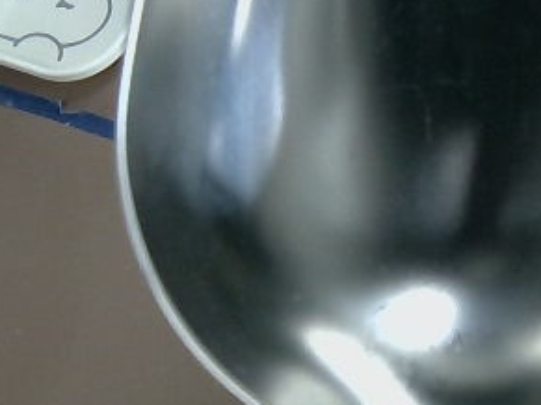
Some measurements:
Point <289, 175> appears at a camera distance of 0.139 meters.
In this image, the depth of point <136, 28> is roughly 0.125 meters.
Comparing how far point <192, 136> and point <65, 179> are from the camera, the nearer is point <192, 136>.
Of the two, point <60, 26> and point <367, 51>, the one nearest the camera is point <367, 51>.
